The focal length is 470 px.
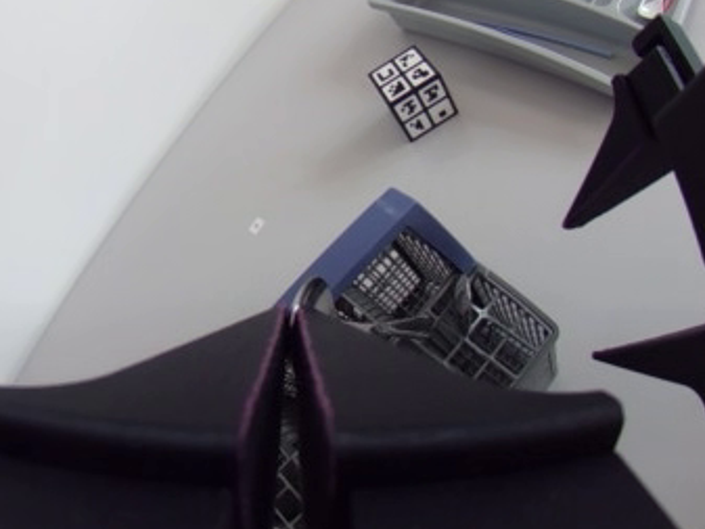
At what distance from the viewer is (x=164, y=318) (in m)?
0.539

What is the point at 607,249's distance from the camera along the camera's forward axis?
34.6 cm

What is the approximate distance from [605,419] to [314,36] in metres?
0.694

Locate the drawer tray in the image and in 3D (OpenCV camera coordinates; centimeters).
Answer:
[478,34], at (13.5, -22.9, 43.3)

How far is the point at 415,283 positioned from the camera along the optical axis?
38.9cm

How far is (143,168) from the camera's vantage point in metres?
0.684

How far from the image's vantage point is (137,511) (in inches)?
1.48

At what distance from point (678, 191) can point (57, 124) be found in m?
0.742

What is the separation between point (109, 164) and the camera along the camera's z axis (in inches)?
25.15

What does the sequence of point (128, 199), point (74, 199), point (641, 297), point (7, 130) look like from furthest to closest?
point (128, 199) > point (74, 199) > point (7, 130) > point (641, 297)

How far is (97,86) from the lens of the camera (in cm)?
57.2

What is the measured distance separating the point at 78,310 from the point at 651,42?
0.737 meters

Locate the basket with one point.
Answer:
(446, 306)

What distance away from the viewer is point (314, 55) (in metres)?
0.619

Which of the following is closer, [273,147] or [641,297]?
[641,297]

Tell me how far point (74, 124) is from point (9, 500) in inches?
26.97

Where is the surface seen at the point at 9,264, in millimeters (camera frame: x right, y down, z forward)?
(-512, 17, 582)

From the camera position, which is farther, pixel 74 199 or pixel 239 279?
pixel 74 199

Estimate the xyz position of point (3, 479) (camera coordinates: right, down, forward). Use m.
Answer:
(-0.035, 0.024, 0.036)
